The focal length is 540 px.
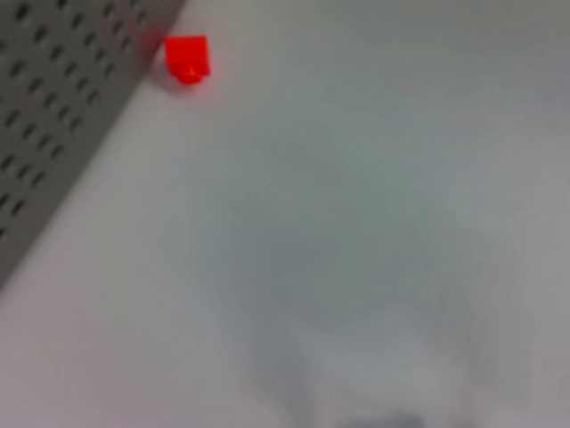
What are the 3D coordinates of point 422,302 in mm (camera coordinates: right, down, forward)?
(55, 33, 208)

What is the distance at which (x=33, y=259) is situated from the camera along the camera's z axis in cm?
20.5

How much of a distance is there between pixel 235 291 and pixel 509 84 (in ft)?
0.452

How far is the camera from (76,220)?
20.8cm

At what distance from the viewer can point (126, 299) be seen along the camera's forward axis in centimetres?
20.5

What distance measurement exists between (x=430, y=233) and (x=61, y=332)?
0.144 meters

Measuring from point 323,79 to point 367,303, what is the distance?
0.298 ft

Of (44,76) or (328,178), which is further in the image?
(328,178)

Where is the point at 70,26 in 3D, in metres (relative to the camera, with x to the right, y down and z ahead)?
(-0.055, -0.051, 0.146)

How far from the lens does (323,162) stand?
0.215 metres

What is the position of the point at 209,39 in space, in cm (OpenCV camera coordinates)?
(-2.8, -7.2, 22.1)

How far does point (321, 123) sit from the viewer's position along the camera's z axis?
0.217 meters

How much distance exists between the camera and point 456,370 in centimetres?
20.4

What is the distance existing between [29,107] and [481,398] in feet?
0.592

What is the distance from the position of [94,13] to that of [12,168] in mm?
49

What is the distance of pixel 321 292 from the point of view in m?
0.207

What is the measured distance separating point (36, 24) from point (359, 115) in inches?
4.91

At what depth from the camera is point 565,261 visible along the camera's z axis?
8.33 inches

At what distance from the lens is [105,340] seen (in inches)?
7.96
